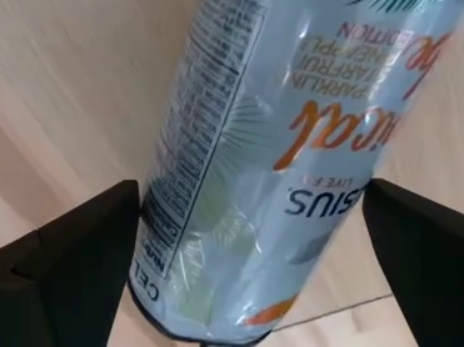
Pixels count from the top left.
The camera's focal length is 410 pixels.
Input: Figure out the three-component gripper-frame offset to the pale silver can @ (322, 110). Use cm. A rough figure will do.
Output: right: 1, up: 3, back: 2
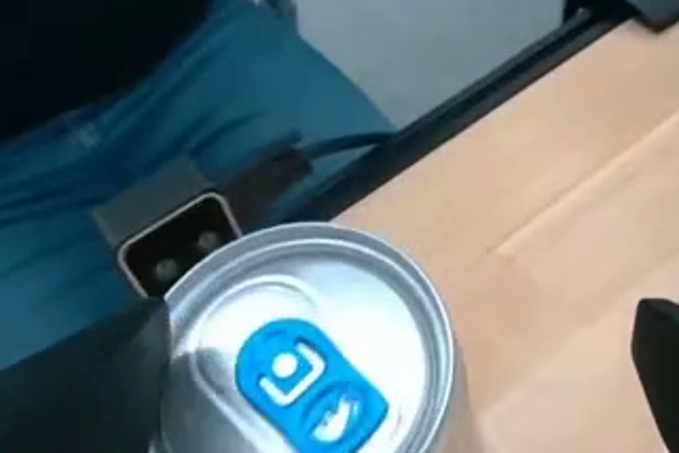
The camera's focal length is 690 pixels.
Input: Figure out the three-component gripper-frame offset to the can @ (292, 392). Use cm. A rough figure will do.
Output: left: 2, down: 0, back: 1
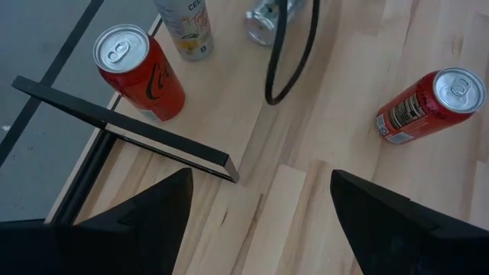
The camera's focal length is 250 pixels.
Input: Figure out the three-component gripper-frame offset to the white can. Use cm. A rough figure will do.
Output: left: 9, up: 8, forward: 23
